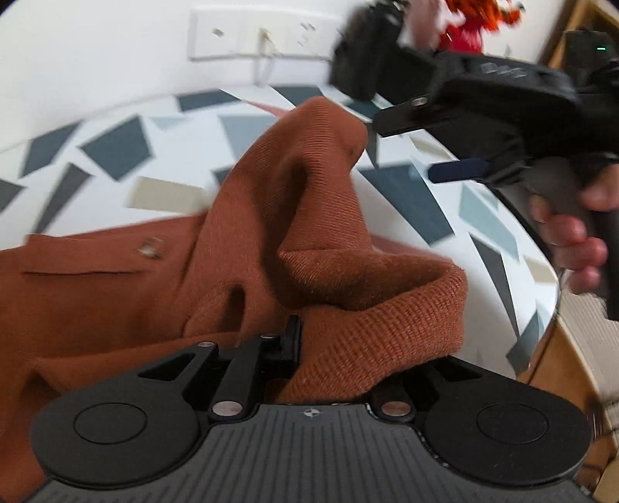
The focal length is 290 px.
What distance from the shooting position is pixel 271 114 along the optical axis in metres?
0.406

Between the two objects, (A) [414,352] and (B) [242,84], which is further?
(B) [242,84]

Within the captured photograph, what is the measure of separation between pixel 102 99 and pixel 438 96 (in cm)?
47.2

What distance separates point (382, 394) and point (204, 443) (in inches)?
1.72

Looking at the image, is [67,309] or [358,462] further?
[67,309]

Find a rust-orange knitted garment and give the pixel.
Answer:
[270, 240]

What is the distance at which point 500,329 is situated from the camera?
0.889 ft

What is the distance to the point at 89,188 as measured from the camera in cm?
24.3

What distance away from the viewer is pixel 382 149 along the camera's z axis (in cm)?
42.6

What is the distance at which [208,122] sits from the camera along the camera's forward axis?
35.9 centimetres

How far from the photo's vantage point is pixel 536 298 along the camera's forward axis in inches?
12.67

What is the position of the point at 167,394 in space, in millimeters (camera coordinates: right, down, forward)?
(-37, 35, 61)

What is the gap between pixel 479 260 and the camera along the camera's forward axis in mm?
331

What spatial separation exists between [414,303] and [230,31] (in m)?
0.500

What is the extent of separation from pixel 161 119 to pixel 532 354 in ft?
1.927

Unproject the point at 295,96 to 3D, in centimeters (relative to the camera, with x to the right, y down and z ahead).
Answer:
(-2.9, -29.2, 46.8)

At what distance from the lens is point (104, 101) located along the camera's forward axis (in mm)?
322

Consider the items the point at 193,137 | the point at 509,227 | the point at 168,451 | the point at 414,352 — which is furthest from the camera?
the point at 509,227
